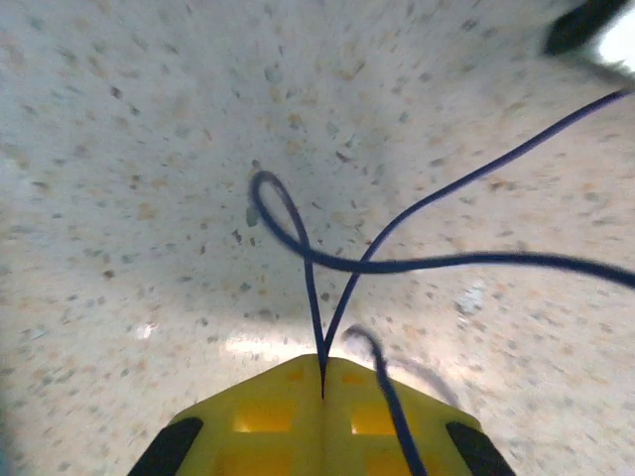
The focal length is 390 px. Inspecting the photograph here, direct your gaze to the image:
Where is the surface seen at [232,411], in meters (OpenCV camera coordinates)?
(-0.015, 0.030, 0.066)

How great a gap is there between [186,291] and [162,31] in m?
0.062

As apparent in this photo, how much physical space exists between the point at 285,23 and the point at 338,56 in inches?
0.53

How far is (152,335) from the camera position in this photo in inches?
4.21

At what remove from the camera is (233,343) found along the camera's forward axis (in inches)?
4.27

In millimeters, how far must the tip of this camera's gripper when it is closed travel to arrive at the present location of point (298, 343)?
18

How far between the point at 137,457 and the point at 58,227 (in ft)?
0.250

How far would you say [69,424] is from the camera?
115 mm

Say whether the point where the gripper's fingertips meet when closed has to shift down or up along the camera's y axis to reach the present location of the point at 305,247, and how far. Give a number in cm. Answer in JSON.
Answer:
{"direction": "up", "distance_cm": 3.2}

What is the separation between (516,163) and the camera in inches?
3.75

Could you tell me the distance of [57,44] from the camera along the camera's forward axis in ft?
0.274

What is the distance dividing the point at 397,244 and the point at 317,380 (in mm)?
41

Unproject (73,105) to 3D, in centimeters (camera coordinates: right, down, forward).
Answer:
(-5.6, -3.0, 8.8)

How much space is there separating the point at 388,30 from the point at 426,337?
0.263 ft

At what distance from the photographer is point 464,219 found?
99 millimetres

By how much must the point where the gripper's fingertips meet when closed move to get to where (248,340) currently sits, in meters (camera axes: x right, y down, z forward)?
(-0.021, -0.005, 0.015)

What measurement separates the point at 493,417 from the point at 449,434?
2.98 inches

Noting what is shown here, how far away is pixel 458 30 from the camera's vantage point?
0.085 metres

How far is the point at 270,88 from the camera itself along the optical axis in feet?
0.289

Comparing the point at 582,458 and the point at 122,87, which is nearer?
the point at 122,87

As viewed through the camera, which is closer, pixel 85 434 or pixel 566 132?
pixel 566 132

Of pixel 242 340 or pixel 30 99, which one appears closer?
pixel 30 99

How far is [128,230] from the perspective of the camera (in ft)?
0.319

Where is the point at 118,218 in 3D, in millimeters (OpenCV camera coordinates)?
(-50, -5, 96)

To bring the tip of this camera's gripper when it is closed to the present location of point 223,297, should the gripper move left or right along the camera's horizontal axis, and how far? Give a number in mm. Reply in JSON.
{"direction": "left", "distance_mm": 26}
